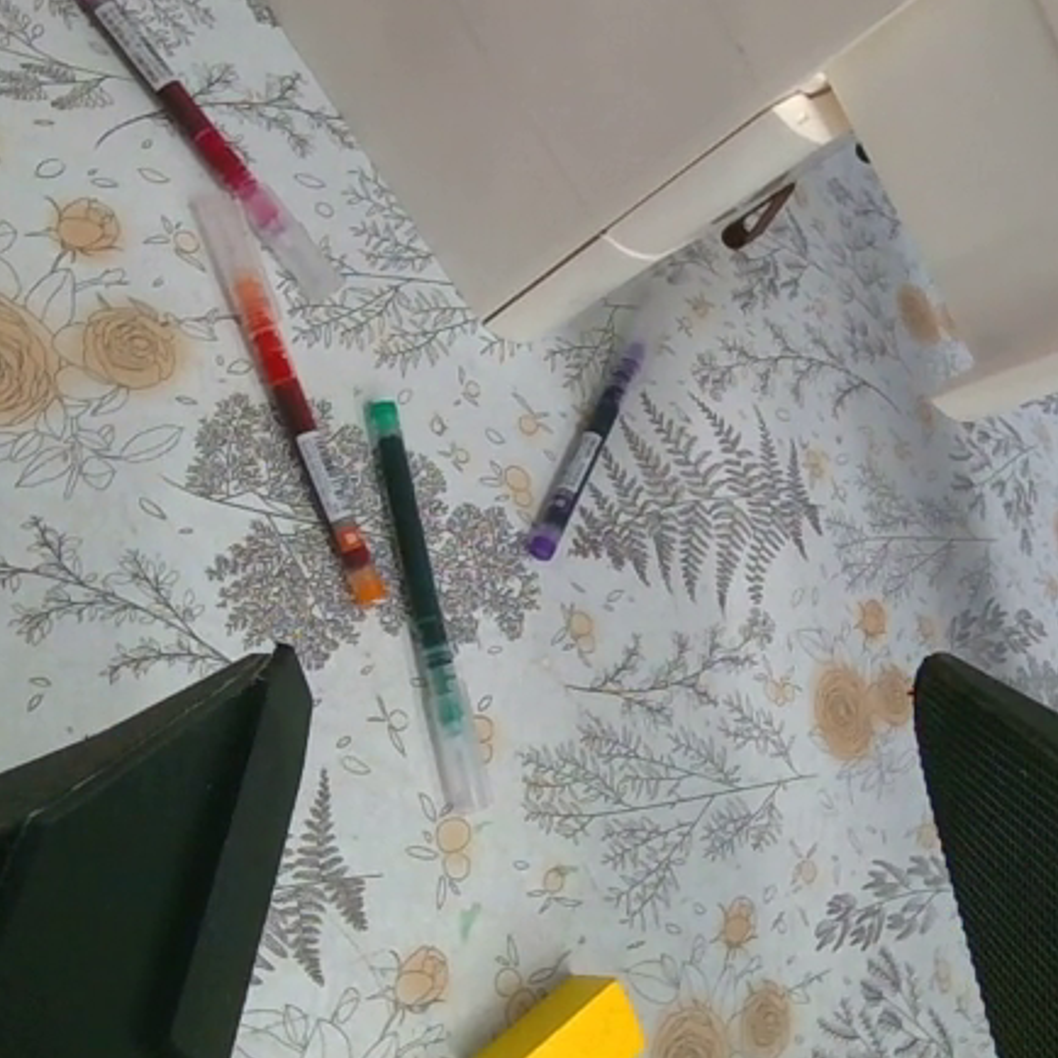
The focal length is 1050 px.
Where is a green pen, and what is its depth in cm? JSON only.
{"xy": [459, 766], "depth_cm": 34.4}
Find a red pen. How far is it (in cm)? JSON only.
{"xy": [237, 264], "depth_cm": 34.1}
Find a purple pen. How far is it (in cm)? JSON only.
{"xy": [581, 459], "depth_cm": 41.1}
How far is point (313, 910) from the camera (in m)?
0.31
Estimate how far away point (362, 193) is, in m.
0.39
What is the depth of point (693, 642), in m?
0.43
